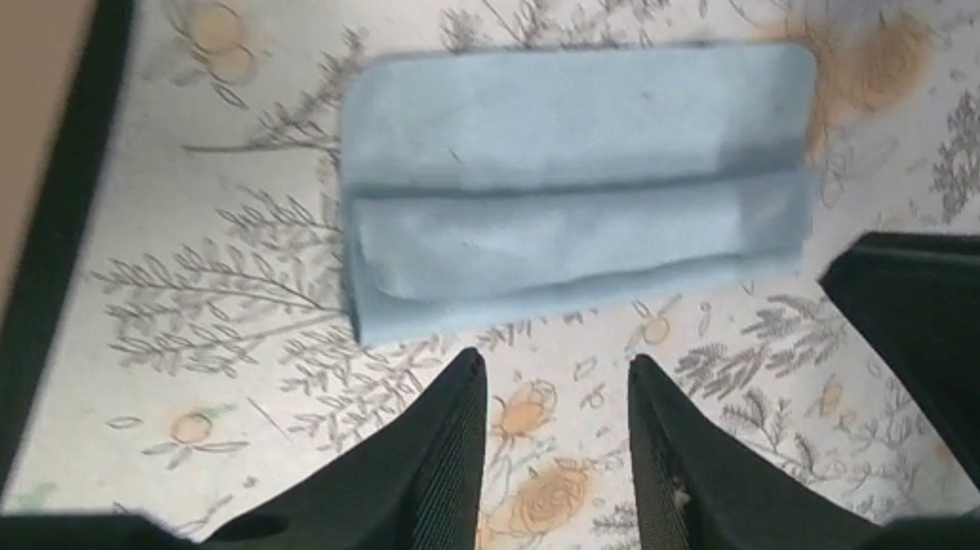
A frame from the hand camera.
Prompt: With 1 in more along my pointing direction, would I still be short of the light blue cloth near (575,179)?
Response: Yes

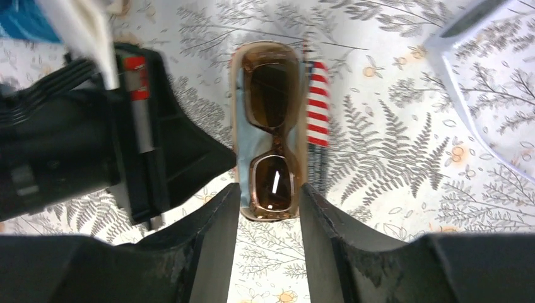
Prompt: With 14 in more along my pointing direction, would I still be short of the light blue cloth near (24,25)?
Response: No

